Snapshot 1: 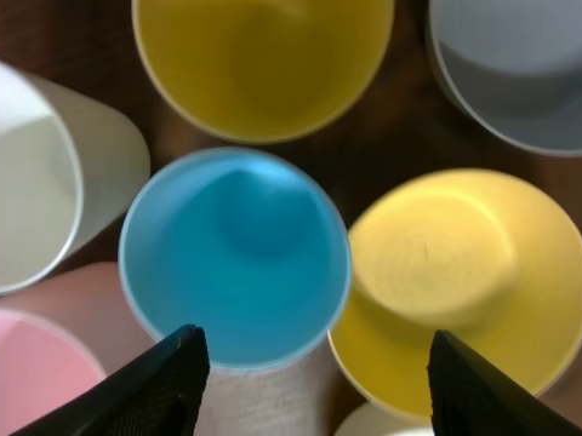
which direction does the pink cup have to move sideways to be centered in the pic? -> right
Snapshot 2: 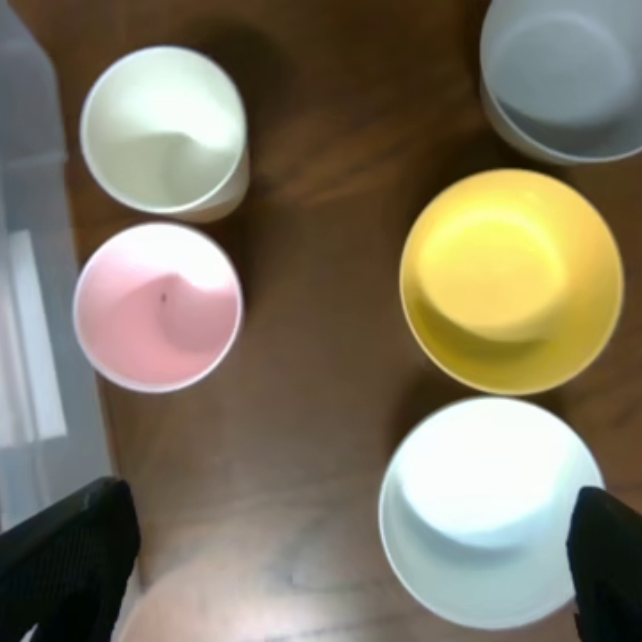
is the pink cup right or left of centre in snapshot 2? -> left
